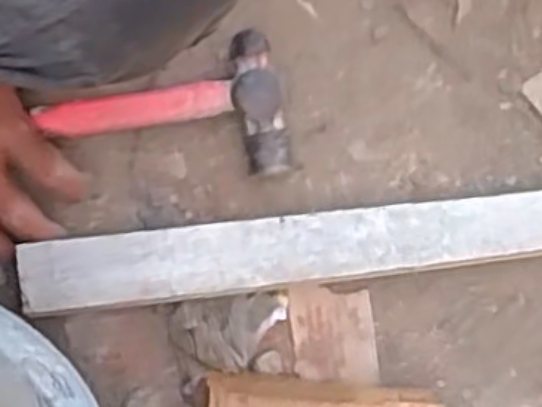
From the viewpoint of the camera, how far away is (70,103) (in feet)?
1.95

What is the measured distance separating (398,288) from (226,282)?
11.3 cm

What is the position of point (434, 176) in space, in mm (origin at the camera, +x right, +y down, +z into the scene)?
(108, -18, 619)

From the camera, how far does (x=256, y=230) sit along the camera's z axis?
57.6 centimetres

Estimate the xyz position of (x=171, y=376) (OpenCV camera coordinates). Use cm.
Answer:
(-6.2, 10.7, 57.5)

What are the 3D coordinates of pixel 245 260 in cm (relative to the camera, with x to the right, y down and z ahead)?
(-1.6, 3.5, 57.4)

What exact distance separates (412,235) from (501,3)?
7.14 inches

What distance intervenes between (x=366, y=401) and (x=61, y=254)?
202mm

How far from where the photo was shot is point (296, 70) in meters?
0.63

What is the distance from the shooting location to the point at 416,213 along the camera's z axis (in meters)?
0.59

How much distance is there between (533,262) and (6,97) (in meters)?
0.35

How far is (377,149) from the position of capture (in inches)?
24.44

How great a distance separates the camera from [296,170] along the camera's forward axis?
0.61m

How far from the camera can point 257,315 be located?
23.08 inches

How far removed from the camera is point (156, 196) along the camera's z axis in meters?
0.61

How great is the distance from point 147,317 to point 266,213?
104 millimetres

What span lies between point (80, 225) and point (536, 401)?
309mm

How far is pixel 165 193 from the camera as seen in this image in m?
0.61
